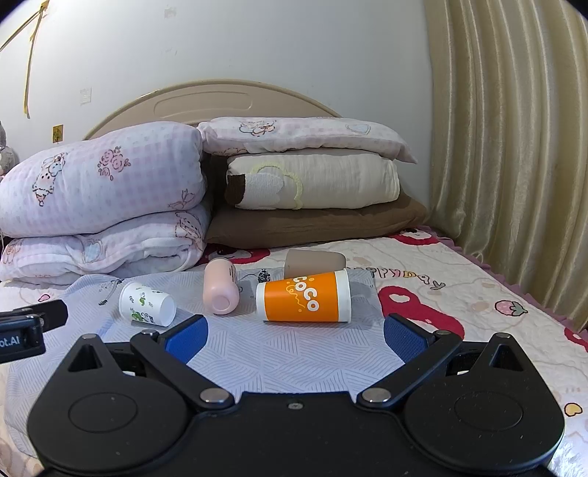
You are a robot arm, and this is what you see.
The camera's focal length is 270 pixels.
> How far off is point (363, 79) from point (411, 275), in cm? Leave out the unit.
99
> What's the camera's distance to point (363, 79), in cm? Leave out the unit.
107
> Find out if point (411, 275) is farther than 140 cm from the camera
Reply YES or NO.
NO
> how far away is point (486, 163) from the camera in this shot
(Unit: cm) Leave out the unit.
85
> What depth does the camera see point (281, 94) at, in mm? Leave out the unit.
966
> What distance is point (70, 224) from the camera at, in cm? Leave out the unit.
48
